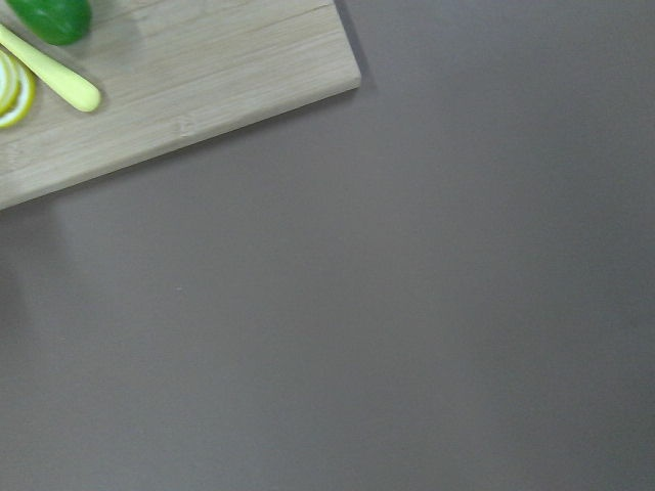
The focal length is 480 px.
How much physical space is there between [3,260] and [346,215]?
275 mm

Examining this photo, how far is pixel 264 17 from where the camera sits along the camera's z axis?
0.373 m

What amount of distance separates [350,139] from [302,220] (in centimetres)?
7.6

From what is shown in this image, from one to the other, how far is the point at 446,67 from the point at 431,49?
1.9cm

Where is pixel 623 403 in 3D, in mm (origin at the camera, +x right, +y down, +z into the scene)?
(238, 125, 381)

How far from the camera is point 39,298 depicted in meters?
0.377

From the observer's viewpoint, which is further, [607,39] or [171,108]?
[607,39]

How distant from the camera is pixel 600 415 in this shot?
381 millimetres

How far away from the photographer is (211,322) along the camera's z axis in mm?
378

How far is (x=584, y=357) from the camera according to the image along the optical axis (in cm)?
38.3

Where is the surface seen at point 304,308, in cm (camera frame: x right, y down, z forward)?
(-1.9, 4.8, 38.0)

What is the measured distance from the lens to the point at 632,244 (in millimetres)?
388

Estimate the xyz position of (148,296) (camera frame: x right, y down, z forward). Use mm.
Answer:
(-142, 38, 378)

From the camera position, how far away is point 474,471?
37.7cm

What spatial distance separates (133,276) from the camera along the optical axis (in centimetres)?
37.9

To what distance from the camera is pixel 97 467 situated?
372mm

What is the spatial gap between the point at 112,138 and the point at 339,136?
0.177 m

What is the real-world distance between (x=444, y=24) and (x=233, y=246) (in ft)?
0.823

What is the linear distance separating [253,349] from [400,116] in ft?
0.730
